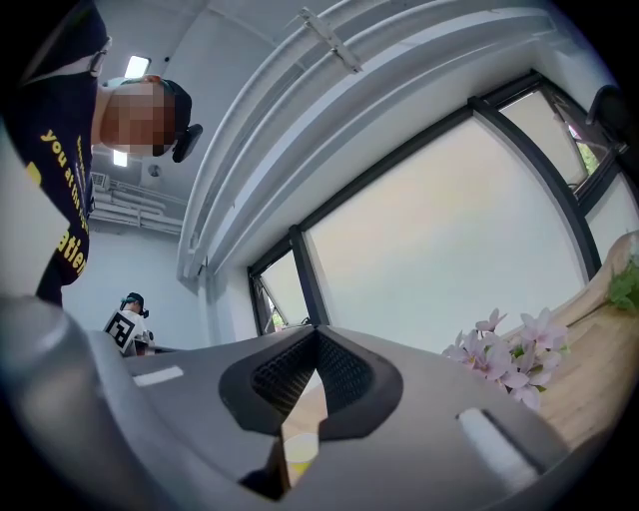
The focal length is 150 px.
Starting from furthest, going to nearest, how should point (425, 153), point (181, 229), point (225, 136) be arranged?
point (181, 229)
point (425, 153)
point (225, 136)

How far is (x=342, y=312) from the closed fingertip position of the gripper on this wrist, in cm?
99.8

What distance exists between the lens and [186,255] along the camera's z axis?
1474mm

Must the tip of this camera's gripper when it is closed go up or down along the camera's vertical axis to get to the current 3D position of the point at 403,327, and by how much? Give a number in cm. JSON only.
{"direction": "down", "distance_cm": 37.6}

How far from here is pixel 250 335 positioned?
1430mm

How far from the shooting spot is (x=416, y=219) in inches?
30.27

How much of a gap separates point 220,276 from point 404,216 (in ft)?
7.135

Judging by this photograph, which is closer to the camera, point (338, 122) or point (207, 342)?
point (338, 122)

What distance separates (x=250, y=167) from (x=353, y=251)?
902 mm

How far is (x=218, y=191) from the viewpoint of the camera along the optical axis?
1950 mm

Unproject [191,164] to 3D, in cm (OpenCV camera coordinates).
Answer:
(-186.2, -129.3, 162.2)

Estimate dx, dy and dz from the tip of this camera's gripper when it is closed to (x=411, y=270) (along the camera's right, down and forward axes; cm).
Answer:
(52.3, 4.9, 65.6)

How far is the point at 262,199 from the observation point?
1.206 metres

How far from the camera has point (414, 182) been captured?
2.572 ft

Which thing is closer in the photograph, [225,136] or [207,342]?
[225,136]

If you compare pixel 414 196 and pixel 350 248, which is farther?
pixel 350 248

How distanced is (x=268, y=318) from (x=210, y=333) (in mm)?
895

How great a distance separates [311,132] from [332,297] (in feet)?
3.756

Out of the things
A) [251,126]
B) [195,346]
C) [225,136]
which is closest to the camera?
[225,136]

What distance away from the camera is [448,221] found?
0.655 metres

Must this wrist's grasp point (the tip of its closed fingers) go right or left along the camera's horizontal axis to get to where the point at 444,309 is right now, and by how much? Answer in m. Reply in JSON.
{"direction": "right", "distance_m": 0.659}

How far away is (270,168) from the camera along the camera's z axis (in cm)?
97.4

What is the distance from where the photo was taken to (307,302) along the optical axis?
3.573 ft

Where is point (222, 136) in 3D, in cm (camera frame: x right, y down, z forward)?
(-54.1, -65.2, 63.4)

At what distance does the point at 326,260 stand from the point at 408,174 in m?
0.829

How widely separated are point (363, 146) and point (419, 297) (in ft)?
3.000

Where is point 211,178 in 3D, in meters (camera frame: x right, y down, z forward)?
(-0.736, -0.510, 0.844)
